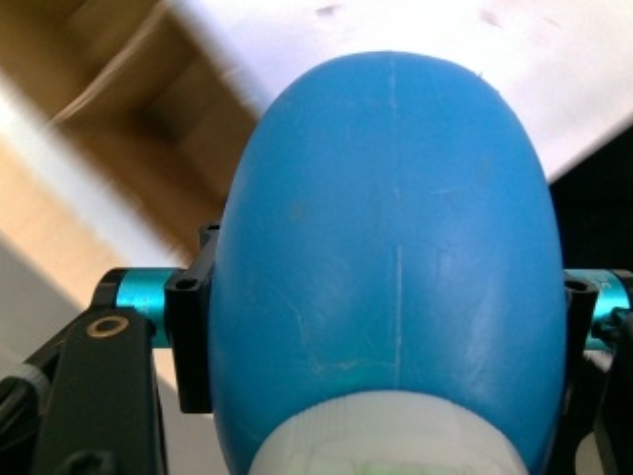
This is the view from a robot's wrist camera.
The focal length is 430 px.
**Estimate the camera's range to pixel (18, 386).**
6.8 centimeters

**what is distance of pixel (341, 26) to the camera**
37.6 centimeters

**I want the one farther from the camera, pixel (535, 133) or pixel (382, 183).**
Pixel (535, 133)

